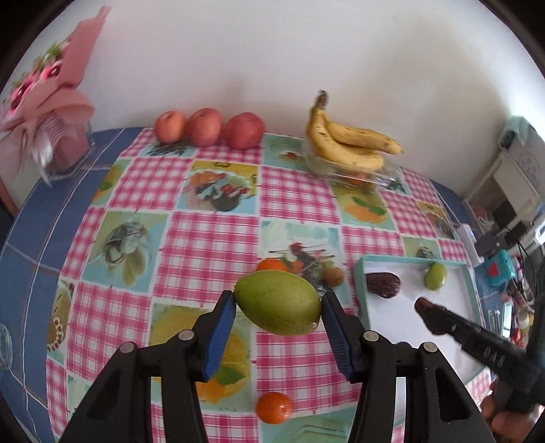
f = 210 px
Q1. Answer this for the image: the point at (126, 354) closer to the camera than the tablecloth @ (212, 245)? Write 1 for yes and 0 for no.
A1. 1

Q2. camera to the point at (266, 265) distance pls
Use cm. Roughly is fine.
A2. About 23 centimetres

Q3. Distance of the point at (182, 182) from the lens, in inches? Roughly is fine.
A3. About 12 inches

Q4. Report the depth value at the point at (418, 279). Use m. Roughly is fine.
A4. About 0.29 metres

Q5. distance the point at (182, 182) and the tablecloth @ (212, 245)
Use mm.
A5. About 125 millimetres

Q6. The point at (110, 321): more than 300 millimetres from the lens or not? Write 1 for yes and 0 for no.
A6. 0

